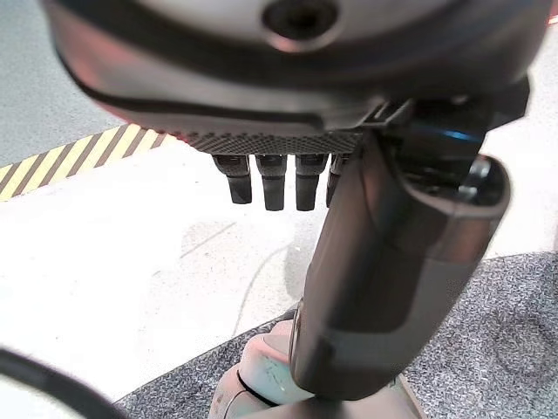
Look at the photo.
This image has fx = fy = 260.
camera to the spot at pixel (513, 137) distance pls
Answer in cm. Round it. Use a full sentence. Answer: The distance from the camera to the spot at pixel (513, 137) is 53 cm.
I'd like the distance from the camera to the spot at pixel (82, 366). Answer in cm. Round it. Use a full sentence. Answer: From where the picture was taken, the spot at pixel (82, 366) is about 49 cm away.
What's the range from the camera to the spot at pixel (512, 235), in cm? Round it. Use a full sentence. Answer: Along the camera's viewing axis, the spot at pixel (512, 235) is 49 cm out.
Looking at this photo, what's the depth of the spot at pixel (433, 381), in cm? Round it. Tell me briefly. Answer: The depth of the spot at pixel (433, 381) is 45 cm.
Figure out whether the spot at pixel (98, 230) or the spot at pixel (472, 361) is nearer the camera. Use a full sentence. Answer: Of the spot at pixel (472, 361) and the spot at pixel (98, 230), nearest the camera position is the spot at pixel (472, 361).
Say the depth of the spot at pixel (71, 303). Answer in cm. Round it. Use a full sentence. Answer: From the viewpoint of this photo, the spot at pixel (71, 303) is 52 cm away.
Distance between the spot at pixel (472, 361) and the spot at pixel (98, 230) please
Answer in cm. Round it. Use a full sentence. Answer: Going straight from the spot at pixel (472, 361) to the spot at pixel (98, 230) covers 75 cm.
